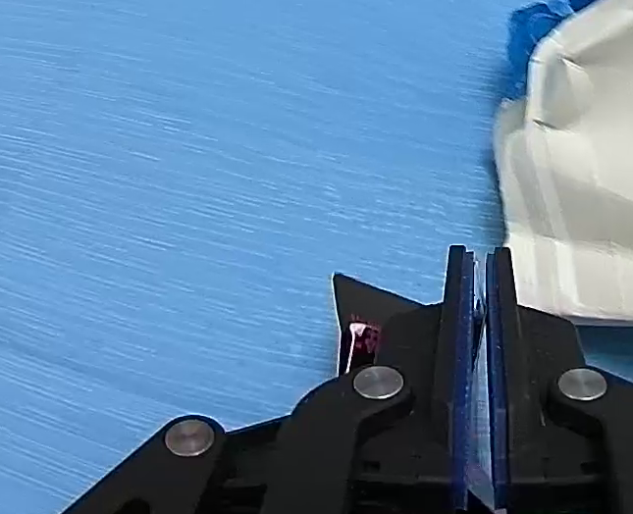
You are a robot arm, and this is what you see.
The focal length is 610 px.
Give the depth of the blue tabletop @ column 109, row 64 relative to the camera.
20.6 centimetres
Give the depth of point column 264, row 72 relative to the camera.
20.4 centimetres
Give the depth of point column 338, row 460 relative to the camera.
7.2 centimetres
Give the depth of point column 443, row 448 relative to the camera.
7.6 centimetres
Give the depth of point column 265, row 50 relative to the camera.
20.9 centimetres
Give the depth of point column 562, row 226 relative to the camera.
14.4 centimetres
